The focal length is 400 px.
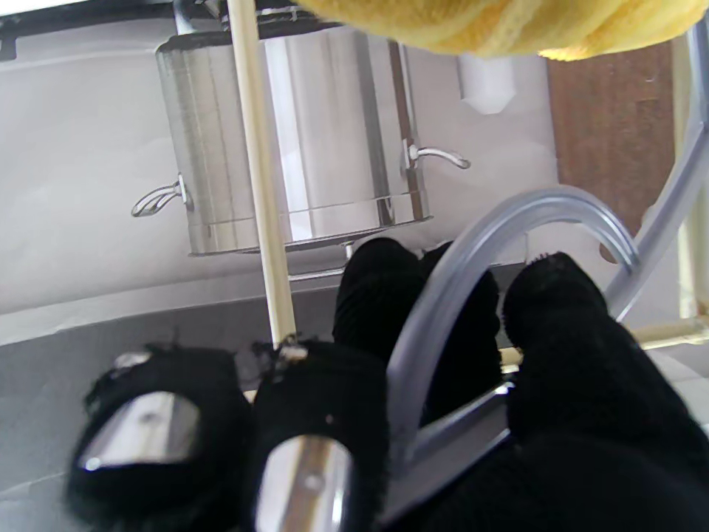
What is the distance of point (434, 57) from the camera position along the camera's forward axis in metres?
0.45

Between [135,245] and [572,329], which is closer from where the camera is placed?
[572,329]

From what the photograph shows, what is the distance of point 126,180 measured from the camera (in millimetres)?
459

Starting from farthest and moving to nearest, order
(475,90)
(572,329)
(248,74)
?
(475,90)
(248,74)
(572,329)

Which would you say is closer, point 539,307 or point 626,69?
point 539,307

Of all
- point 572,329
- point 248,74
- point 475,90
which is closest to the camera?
point 572,329

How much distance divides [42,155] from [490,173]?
48.2cm

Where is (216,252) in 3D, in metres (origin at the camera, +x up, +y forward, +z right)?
(0.016, 0.479, -0.160)

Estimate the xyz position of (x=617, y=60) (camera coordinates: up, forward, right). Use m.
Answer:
(0.232, 0.443, 0.297)

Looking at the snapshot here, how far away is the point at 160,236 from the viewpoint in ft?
1.55

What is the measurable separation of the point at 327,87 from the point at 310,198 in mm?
126

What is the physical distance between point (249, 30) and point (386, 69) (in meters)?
0.24

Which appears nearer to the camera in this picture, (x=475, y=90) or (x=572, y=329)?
(x=572, y=329)

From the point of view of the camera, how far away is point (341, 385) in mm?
57

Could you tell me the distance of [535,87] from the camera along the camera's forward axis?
17.55 inches

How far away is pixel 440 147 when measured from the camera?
45.1 cm

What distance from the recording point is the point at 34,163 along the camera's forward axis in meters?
0.43

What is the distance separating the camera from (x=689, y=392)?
48.4 cm

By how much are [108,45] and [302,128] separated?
0.22 meters

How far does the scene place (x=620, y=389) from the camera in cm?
5.8

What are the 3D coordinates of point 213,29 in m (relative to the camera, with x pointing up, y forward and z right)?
(0.261, 0.454, -0.155)

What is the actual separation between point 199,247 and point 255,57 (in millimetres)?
280

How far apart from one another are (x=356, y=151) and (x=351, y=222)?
0.263 feet
